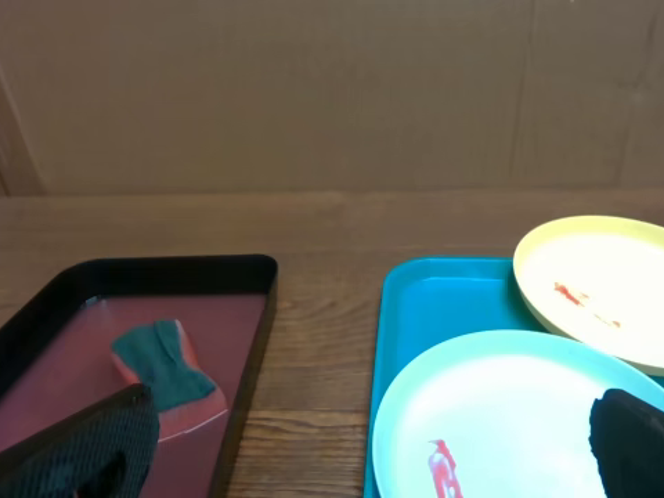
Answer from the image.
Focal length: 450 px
Operator: If this photo were rotated 180 degrees, which side would the sponge be on, left or right?
A: right
B: left
Robot: A
Operator: Which side of the blue plate at (527, 407) would you tap to send it away from the middle of the picture, right or left?
A: left
B: right
Robot: A
Operator: Suppose the image is mirrored so that its left and right trade places. Is the sponge then on the right or left side?
A: left
B: right
Robot: B
